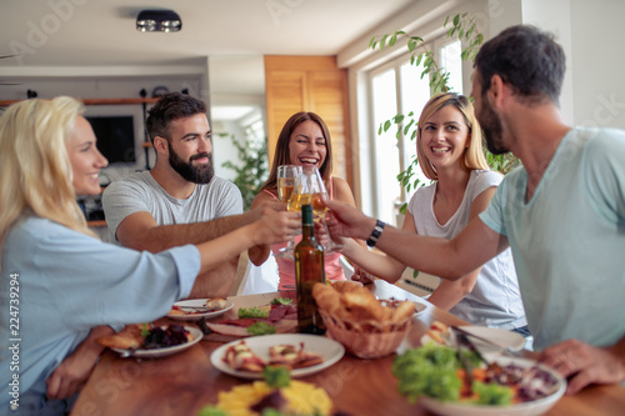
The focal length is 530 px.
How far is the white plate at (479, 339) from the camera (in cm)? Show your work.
Opposite edges: (426, 332), (524, 345)
True span ≈ 22.0 cm
Apparent span = sqrt((524 - 426)^2 + (345 - 332)^2) = 99 px
Depth = focal length * true span / apparent span = 530 * 22.0 / 99 = 117.8 cm
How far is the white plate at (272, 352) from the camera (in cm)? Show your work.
Opposite edges: (209, 359), (344, 352)
True span ≈ 29.3 cm
Apparent span = sqrt((344 - 209)^2 + (359 - 352)^2) = 135 px
Depth = focal length * true span / apparent span = 530 * 29.3 / 135 = 115.0 cm
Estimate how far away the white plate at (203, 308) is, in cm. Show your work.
Opposite edges: (169, 311), (232, 307)
True span ≈ 19.1 cm
Apparent span = sqrt((232 - 169)^2 + (311 - 307)^2) = 63 px
Depth = focal length * true span / apparent span = 530 * 19.1 / 63 = 160.7 cm
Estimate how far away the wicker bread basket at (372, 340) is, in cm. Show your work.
Opposite edges: (323, 320), (410, 327)
True span ≈ 17.9 cm
Apparent span = sqrt((410 - 323)^2 + (327 - 320)^2) = 87 px
Depth = focal length * true span / apparent span = 530 * 17.9 / 87 = 109.0 cm
